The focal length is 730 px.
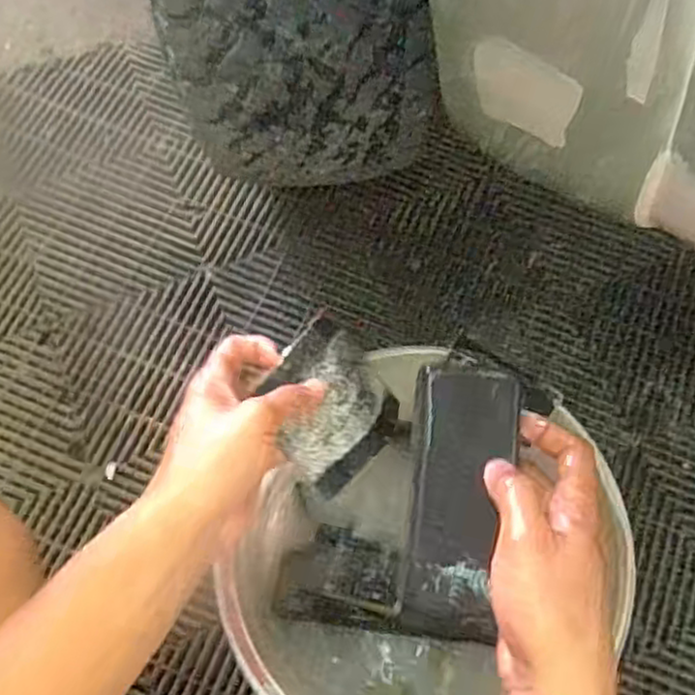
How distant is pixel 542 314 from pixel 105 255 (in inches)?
21.94

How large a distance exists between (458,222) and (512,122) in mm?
521

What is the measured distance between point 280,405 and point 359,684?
347 millimetres

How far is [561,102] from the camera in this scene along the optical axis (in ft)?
1.310

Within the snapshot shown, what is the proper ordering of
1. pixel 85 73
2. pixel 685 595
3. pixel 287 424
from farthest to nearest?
1. pixel 85 73
2. pixel 685 595
3. pixel 287 424

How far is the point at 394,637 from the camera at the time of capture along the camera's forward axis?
683 millimetres

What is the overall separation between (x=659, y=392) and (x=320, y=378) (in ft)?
1.858

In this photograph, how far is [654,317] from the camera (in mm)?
914

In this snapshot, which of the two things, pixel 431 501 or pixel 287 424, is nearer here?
pixel 287 424

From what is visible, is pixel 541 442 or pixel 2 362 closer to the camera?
pixel 541 442

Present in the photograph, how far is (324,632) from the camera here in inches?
26.37

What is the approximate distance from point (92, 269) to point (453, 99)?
1.997ft

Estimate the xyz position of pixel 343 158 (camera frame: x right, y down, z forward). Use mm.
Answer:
(-4, -178, 682)

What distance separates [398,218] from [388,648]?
0.524 meters

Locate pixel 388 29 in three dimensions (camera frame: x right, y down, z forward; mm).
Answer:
(30, -235, 535)

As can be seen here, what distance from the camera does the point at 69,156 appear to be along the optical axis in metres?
0.992

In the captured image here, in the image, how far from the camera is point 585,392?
2.913ft

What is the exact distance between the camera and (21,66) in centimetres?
103.9

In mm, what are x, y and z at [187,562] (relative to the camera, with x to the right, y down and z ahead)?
(-86, 115, 399)

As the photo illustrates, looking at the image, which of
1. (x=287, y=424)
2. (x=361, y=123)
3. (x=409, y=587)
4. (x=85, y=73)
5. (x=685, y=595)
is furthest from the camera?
(x=85, y=73)

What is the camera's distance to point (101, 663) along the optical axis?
1.191 ft

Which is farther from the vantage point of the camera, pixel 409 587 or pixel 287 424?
pixel 409 587

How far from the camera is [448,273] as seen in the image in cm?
94.0
